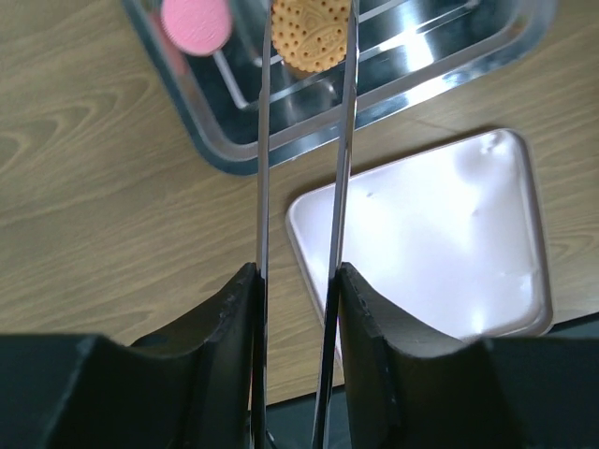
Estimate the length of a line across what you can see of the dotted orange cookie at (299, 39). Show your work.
Actual size ≈ 4.0 cm
Opposite edges: (271, 39), (346, 39)
Apparent size = 346 - 271 = 75 px
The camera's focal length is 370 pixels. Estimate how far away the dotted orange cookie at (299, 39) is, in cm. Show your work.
Depth = focal length × actual size / apparent size = 370 × 4.0 / 75 = 19.7 cm
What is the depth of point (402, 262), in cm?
30.2
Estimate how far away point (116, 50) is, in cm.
25.4
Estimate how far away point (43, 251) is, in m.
0.30
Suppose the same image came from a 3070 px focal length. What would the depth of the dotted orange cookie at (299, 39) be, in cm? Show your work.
Depth = focal length × actual size / apparent size = 3070 × 4.0 / 75 = 163.7 cm
